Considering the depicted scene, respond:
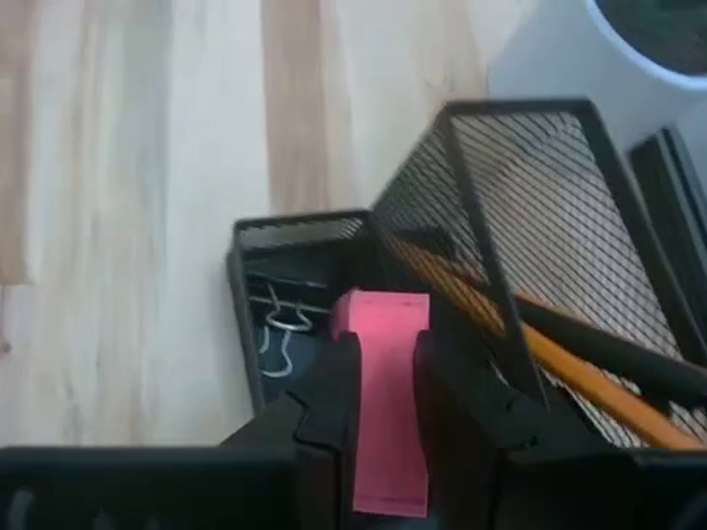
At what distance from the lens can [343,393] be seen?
74 mm

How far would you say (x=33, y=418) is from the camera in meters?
0.158

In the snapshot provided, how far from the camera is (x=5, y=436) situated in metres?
0.154

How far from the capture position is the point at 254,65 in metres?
0.236

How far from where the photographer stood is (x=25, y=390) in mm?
160

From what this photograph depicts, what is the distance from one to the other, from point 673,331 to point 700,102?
155 mm

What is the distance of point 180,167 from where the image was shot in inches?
8.09

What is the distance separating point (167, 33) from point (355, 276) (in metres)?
0.150

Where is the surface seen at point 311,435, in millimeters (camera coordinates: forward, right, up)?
(61, -5, -22)

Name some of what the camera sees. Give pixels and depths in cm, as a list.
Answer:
- pink eraser [382,398]: 10.1 cm

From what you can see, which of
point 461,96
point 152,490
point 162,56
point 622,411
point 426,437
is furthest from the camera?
point 461,96

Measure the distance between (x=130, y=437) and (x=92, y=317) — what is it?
0.047 metres

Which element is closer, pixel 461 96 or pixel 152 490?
pixel 152 490

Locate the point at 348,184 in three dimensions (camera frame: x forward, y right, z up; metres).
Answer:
(0.229, -0.003, 0.038)

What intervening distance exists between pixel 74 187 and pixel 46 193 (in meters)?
0.010

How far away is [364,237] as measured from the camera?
0.625 ft

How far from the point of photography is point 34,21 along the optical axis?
0.207 meters

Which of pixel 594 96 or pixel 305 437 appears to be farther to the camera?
pixel 594 96
